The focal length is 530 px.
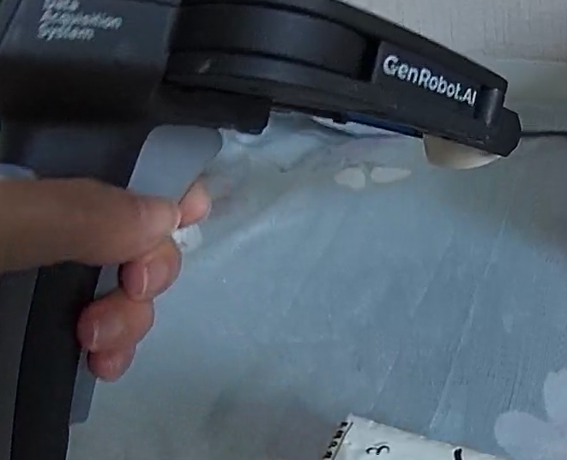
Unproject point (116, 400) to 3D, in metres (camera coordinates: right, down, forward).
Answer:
(-0.084, 0.076, 0.236)

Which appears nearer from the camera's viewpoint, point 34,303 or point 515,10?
point 34,303

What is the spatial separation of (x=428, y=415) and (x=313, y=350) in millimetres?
61

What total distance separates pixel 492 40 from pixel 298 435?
264 millimetres

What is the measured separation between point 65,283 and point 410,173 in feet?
0.755

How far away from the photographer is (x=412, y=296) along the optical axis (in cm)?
22.9

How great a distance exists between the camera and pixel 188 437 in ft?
0.676

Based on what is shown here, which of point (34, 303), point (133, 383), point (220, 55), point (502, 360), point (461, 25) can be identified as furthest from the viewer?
point (461, 25)

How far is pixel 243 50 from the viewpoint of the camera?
8.1 centimetres

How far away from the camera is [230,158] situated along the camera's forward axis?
38.2 cm

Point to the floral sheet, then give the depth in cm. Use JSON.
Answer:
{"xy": [442, 286], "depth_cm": 22.7}

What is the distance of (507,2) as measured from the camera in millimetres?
286

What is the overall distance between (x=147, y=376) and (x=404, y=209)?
0.158 meters

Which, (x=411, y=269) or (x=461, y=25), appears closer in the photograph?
(x=411, y=269)

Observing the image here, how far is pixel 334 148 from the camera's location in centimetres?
35.2

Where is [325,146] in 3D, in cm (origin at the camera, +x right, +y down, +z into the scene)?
(2.7, -5.7, 35.7)

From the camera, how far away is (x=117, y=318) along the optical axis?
0.125 m

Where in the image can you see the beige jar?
(460,156)

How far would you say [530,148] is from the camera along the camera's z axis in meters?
0.294
